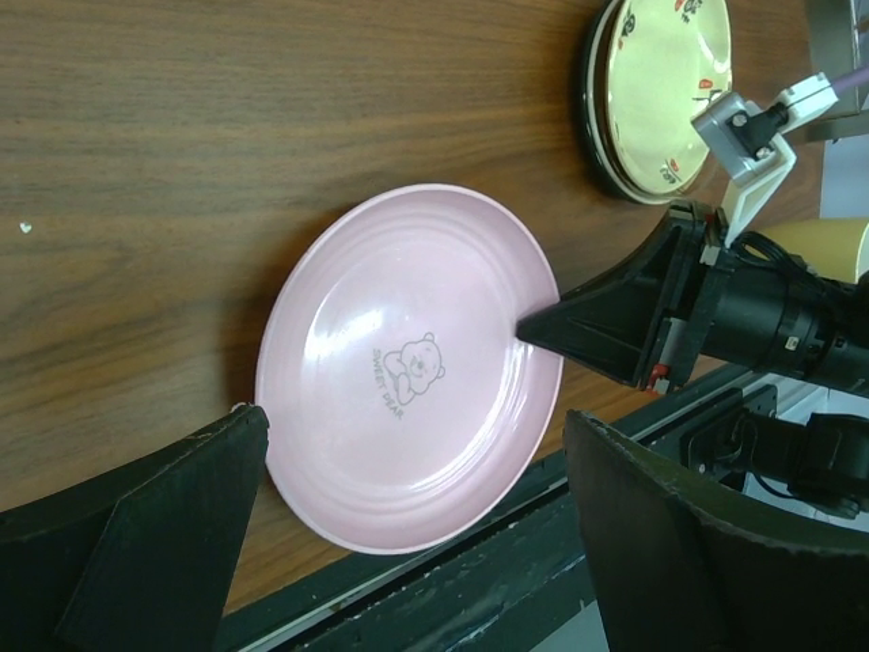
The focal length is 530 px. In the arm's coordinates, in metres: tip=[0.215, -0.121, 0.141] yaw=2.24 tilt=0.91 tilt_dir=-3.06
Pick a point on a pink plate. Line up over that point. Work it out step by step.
Pink plate: at (409, 406)
Spot straight below the gripper: (274, 357)
Offset right in the image ≈ 0.083 m
Offset up in the image ≈ -0.039 m
Image right, in the arm's axes = (cos(yaw), sin(yaw)) = (cos(2.24), sin(2.24)) = (-0.620, 0.784)
Image up, in the arm's axes = (-sin(yaw), cos(yaw)) = (-0.784, -0.620)
Move = offset right * image right + offset up * image up = 0.083 * (-0.620, 0.784) + (-0.039) * (-0.784, -0.620) = (-0.021, 0.089) m
Target = tip + move = (0.215, -0.121) + (-0.021, 0.089) = (0.194, -0.032) m
Length of the move = sqrt((-0.021)^2 + 0.089^2) = 0.091 m
Lined up before the move (within 0.02 m)? 0.091 >= 0.02, so no
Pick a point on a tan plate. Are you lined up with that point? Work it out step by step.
Tan plate: at (668, 64)
Spot straight below the gripper: (274, 357)
Offset right in the image ≈ 0.291 m
Offset up in the image ≈ 0.189 m
Image right, in the arm's axes = (cos(yaw), sin(yaw)) = (cos(2.24), sin(2.24)) = (-0.620, 0.784)
Image up, in the arm's axes = (-sin(yaw), cos(yaw)) = (-0.784, -0.620)
Move = offset right * image right + offset up * image up = 0.291 * (-0.620, 0.784) + 0.189 * (-0.784, -0.620) = (-0.329, 0.111) m
Target = tip + move = (0.215, -0.121) + (-0.329, 0.111) = (-0.114, -0.010) m
Length of the move = sqrt((-0.329)^2 + 0.111^2) = 0.347 m
Lined up (within 0.02 m)? 0.347 >= 0.02, so no
